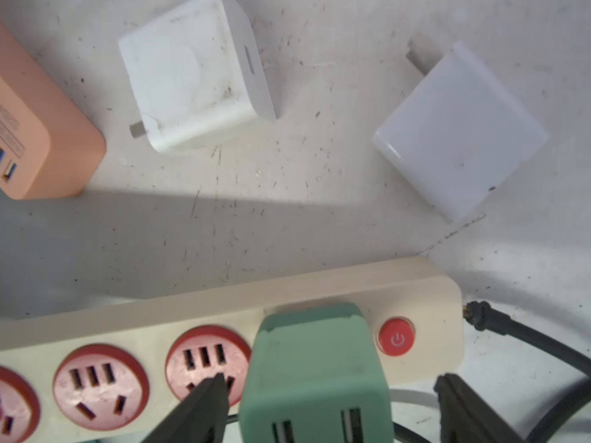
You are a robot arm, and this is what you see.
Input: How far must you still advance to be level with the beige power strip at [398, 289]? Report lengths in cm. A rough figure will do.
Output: Something like 3 cm.
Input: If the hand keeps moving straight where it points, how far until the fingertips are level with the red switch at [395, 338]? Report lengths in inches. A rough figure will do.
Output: Around 1 in forward.
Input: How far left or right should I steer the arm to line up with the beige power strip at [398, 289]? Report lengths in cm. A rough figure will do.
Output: Should be 3 cm right.
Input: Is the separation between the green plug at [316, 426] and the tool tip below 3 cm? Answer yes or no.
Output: Yes.
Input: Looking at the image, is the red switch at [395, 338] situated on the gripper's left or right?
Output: Should be right.
